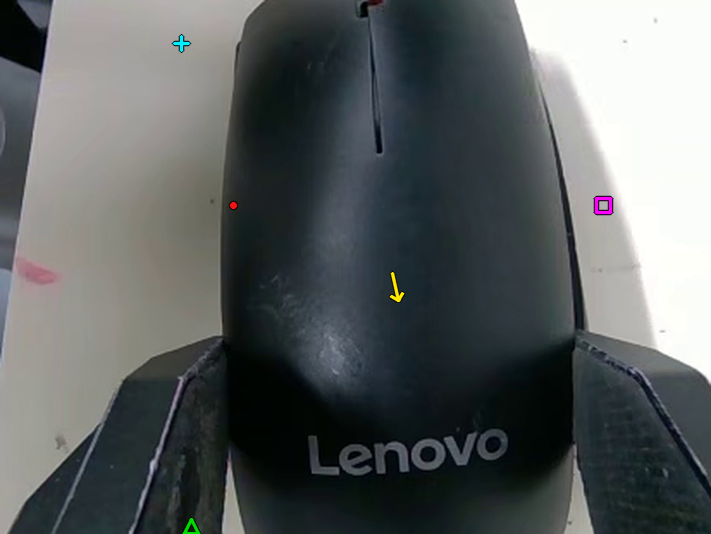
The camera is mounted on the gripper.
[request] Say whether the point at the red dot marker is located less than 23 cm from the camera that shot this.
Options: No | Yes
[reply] Yes
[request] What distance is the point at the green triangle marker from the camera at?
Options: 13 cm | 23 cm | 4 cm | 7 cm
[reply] 7 cm
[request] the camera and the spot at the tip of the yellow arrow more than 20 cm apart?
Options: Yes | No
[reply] No
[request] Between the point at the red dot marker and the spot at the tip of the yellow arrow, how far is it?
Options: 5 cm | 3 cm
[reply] 3 cm
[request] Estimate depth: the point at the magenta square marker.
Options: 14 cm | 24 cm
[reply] 14 cm
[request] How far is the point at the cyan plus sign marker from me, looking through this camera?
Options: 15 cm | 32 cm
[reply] 15 cm
